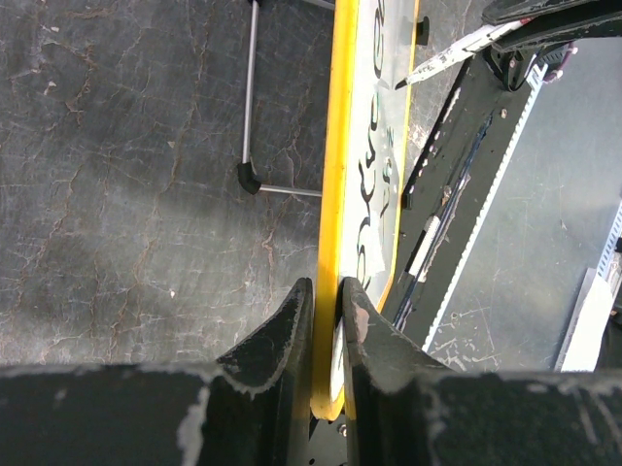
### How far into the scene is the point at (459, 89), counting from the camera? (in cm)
44.5cm.

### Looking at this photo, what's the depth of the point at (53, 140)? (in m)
0.258m.

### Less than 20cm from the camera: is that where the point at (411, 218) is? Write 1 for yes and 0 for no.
0

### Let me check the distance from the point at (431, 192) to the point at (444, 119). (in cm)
7.8cm.

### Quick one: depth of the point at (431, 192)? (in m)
0.443m.

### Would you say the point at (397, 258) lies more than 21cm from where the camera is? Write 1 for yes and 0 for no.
1

